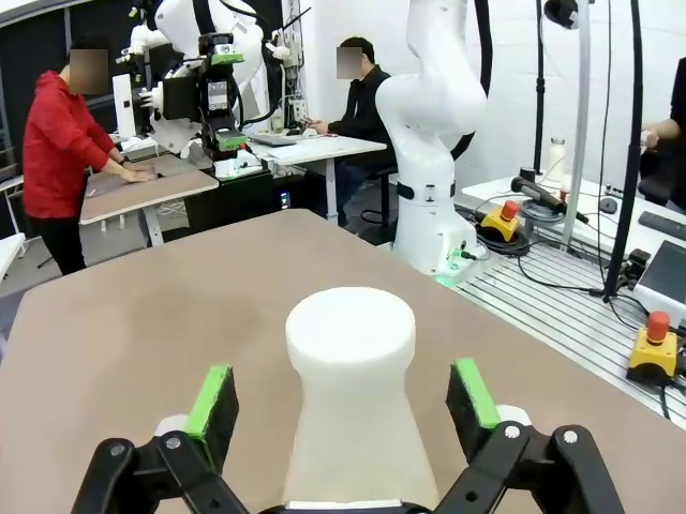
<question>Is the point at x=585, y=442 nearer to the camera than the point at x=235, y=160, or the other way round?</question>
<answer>point at x=585, y=442</answer>
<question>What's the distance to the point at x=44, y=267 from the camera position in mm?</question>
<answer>2694</answer>
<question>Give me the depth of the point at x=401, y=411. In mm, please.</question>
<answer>149</answer>
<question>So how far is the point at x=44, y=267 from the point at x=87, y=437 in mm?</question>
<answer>3376</answer>
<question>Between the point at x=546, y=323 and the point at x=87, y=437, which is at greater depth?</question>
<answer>point at x=546, y=323</answer>
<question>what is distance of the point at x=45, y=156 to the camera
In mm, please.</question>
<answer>1292</answer>
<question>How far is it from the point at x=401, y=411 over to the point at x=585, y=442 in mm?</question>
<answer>79</answer>
